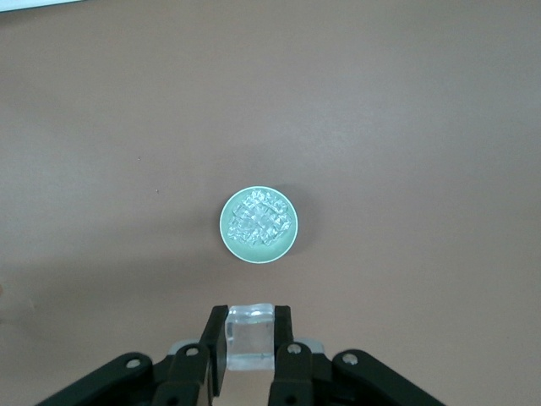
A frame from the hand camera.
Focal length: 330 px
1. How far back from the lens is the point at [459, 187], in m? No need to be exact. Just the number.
0.60
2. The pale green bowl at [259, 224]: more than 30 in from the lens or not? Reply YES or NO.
NO
